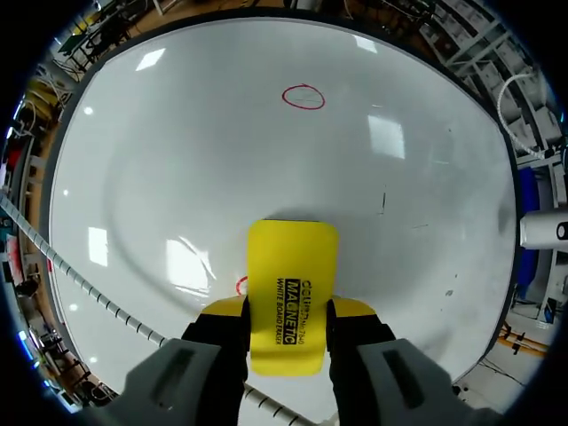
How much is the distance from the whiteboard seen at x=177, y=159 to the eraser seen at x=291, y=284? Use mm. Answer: About 122 mm.
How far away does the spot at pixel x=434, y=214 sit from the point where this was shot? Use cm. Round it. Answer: About 14 cm.
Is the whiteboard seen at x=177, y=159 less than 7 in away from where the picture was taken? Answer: Yes.
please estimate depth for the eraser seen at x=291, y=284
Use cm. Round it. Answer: About 9 cm.
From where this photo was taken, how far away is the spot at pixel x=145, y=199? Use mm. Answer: About 118 mm.
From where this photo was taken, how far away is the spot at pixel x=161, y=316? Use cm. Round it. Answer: About 11 cm.
